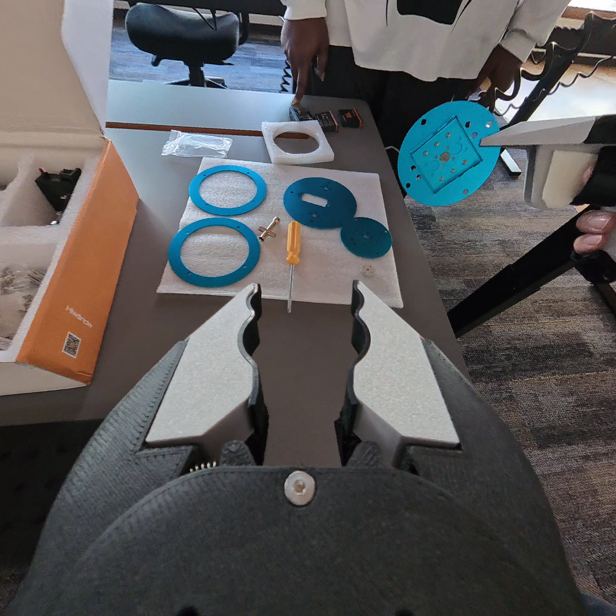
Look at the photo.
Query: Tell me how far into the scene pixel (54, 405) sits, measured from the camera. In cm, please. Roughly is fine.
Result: 25
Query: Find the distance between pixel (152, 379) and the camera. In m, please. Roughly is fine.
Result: 0.08
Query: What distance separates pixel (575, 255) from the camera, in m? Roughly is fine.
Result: 0.23
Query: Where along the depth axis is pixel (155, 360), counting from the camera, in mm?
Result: 283
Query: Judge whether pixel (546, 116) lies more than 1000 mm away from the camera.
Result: yep
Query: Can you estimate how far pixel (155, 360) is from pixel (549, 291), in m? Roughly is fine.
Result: 1.73
